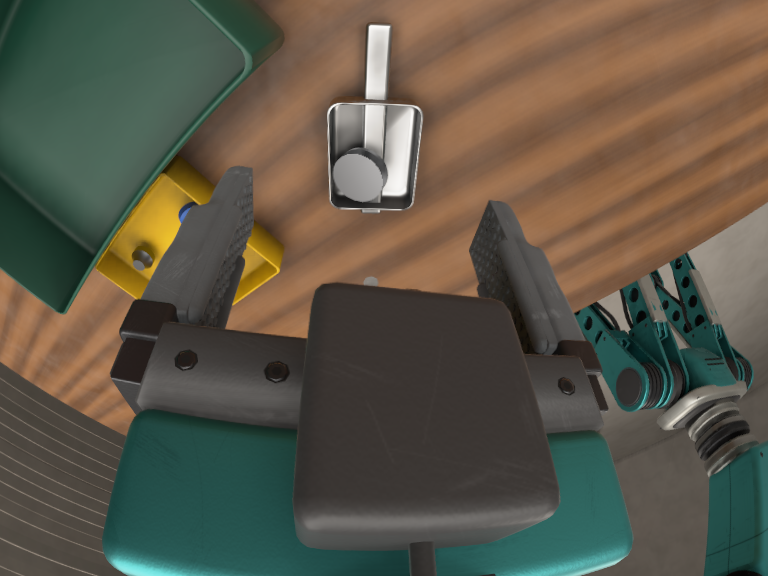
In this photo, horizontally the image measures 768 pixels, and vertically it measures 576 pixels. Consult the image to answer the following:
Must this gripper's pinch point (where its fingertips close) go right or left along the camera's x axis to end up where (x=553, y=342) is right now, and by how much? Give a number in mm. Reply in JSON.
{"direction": "right", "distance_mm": 54}

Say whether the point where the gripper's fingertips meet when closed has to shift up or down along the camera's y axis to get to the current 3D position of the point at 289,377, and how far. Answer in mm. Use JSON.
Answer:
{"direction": "down", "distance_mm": 48}

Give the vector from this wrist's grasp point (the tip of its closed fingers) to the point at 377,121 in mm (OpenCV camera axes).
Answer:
(2, -75, 79)

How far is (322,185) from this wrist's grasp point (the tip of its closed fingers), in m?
0.14

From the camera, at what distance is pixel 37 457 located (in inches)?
63.92

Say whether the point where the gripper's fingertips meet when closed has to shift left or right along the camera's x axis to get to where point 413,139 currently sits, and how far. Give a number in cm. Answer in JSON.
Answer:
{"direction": "right", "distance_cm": 2.6}

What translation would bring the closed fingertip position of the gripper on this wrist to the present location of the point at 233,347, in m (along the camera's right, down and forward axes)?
(-0.023, 0.043, -0.085)

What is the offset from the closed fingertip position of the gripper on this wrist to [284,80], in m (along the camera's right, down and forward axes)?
(-0.058, -0.102, 0.064)

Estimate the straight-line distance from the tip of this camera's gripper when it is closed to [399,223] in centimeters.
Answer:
15.2

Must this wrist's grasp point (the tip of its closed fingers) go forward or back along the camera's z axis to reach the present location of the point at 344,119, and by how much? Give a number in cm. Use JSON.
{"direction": "forward", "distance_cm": 8.5}

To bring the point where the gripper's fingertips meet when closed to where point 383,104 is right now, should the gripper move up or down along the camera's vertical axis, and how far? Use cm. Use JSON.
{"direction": "up", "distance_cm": 8.0}

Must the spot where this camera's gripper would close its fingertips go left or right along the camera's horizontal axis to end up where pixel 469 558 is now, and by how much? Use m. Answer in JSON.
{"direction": "right", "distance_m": 0.019}

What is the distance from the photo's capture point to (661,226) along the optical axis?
30.9 centimetres

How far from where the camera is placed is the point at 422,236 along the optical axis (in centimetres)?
31.5

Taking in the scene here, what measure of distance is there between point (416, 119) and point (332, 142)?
0.193 ft

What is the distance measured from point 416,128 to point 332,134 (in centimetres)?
5.6

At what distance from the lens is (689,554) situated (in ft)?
8.08

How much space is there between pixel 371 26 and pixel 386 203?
127 mm

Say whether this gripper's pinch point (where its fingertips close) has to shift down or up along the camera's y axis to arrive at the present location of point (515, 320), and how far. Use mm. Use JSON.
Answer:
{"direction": "down", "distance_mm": 42}

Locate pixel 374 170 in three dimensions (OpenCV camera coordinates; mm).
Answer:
(-6, -76, 243)
